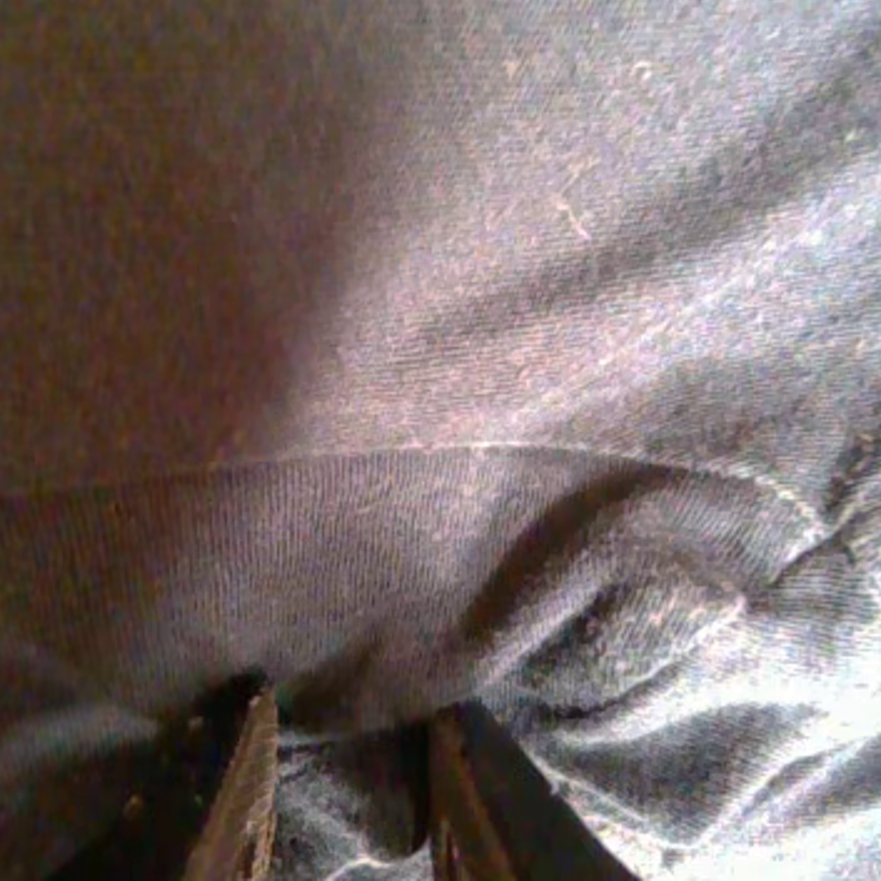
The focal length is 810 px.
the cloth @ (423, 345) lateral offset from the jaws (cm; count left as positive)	-0.7
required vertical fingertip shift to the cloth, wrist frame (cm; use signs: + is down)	-4.8
